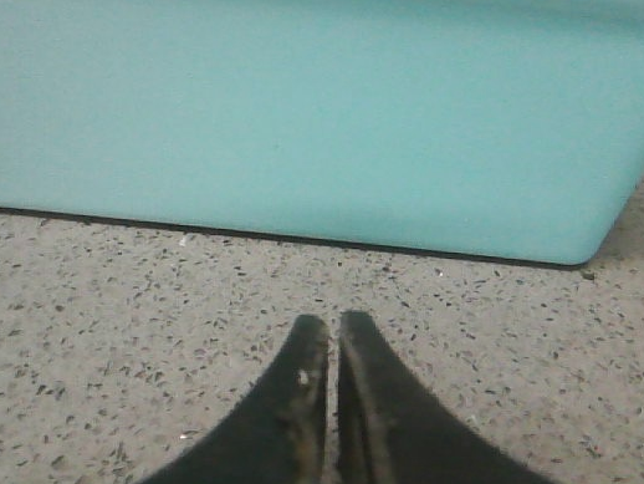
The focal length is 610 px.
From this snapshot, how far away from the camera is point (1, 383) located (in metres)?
0.162

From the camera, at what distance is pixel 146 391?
0.538 ft

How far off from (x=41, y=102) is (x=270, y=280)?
0.087m

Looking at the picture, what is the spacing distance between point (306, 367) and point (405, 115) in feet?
0.343

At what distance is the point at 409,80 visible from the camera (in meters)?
0.168

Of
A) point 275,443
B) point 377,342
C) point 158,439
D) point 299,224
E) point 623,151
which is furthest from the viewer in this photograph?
point 299,224

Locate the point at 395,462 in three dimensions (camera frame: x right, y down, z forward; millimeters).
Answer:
(8, 23, 65)

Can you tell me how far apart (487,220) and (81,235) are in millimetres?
135

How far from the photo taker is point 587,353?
0.188 meters

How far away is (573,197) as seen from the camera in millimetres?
192

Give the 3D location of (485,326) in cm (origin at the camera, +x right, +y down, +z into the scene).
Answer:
(5.1, 2.6, 19.2)

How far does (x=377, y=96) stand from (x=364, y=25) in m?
0.021

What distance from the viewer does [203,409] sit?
6.33 inches

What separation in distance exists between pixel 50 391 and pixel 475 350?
11.8 centimetres

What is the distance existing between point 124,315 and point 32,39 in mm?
81

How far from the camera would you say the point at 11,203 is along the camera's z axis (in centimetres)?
21.0

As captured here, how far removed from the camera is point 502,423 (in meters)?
0.166

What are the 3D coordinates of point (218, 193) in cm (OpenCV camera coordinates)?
(-3.4, -1.6, 20.0)

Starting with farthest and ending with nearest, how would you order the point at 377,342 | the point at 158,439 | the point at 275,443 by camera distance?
1. the point at 158,439
2. the point at 377,342
3. the point at 275,443

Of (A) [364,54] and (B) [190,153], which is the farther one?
(B) [190,153]

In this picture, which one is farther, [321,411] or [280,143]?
[280,143]

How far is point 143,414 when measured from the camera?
6.23 inches

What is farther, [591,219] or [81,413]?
[591,219]
